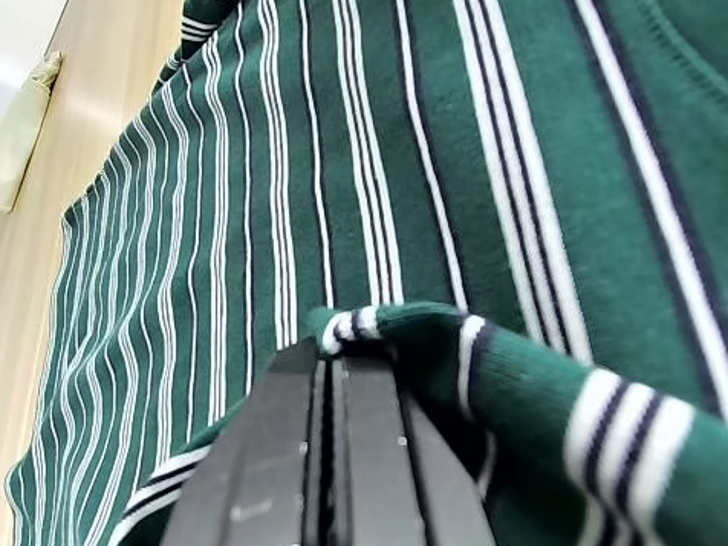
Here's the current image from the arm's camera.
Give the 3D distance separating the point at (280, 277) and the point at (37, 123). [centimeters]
Around 61.9 centimeters.

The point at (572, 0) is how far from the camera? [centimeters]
That's 10.5 centimeters.

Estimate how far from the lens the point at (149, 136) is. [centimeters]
Somewhere near 25.9 centimeters.

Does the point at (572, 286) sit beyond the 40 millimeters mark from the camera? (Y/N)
Y.

